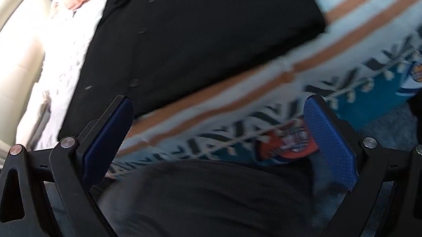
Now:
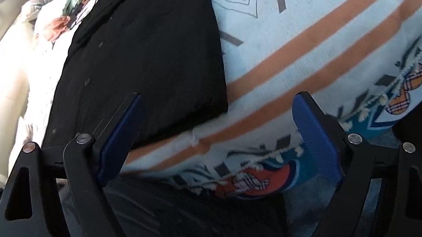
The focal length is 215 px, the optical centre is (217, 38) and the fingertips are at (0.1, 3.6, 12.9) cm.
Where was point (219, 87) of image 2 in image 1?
[313, 17]
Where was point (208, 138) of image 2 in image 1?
[301, 63]
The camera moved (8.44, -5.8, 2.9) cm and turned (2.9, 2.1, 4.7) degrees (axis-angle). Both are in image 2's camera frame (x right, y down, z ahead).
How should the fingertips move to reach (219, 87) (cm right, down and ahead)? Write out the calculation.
Match in image 1: (313, 17)
Lens distortion: too large to triangulate
Estimated depth ≈ 15.6 cm
Right of the camera = (x − centre x) × depth / focal length = (219 − 217) × 15.6 / 215 = 0.1 cm
Down from the camera = (y − centre y) × depth / focal length = (87 − 38) × 15.6 / 215 = 3.6 cm
From the fingertips = (right, down, depth) − fingertips = (0.1, 3.6, 15.6) − (0.1, 3.6, 12.9) = (0.0, 0.0, 2.7) cm
Between the fingers? no
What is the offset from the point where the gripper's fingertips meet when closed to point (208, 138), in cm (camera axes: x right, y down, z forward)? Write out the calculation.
Match in image 1: (301, 63)
Lens distortion: small
With the camera's turn undone = (301, 63) rotated by (-2.9, -2.1, -4.7) degrees = (295, 67)
Shift in x = 295 − 208 = 87 px
Pixels from centre = 295 − 217 = 78 px
Depth = (focal length × move right − pixels from centre × move ahead) / shift = (215 × 8.44 − 78 × 2.9) / 87 = (1814.6 − 226.2) / 87 = 1588.4 / 87 = 18.3 cm
Right of the camera ≈ -0.8 cm
Down from the camera ≈ 9.3 cm
From the fingertips = (right, down, depth) − fingertips = (-0.8, 9.3, 18.3) − (0.1, 3.6, 12.9) = (-0.9, 5.7, 5.4) cm
Between the fingers? no
